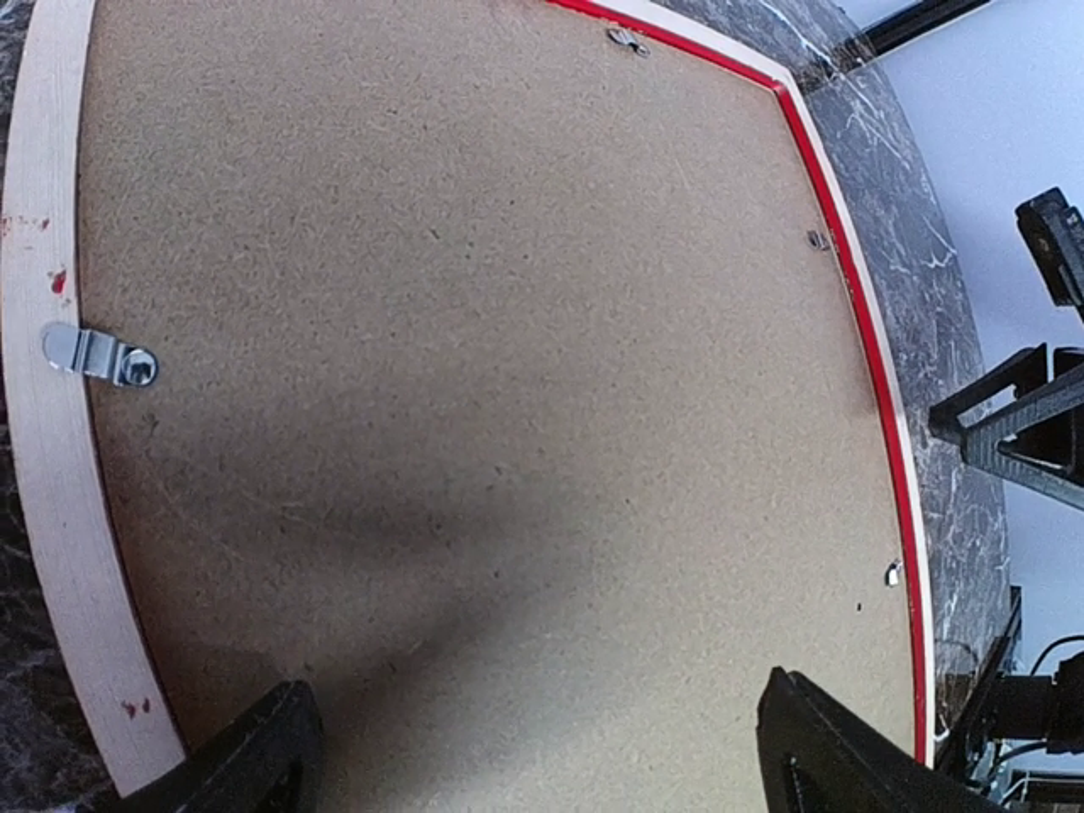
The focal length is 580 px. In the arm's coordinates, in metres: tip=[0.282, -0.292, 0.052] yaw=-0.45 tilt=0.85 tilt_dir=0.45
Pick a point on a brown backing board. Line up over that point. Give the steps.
Brown backing board: at (502, 453)
Going straight down, the gripper lands at: (461, 682)
Error right in the picture ≈ 0.011 m
Error up in the picture ≈ 0.052 m
Picture right, in the arm's axes = (cos(yaw), sin(yaw)) = (cos(-0.45), sin(-0.45)) = (0.900, -0.435)
Picture up, in the arm's axes = (-sin(yaw), cos(yaw)) = (0.435, 0.900)
Move = error right × picture right + error up × picture up = 0.011 × (0.900, -0.435) + 0.052 × (0.435, 0.900) = (0.033, 0.042) m
Target = tip + move = (0.282, -0.292) + (0.033, 0.042) = (0.315, -0.250) m
Length of the move = √(0.033² + 0.042²) = 0.053 m
Lined up already (within 0.02 m)? 0.053 ≥ 0.02, so no
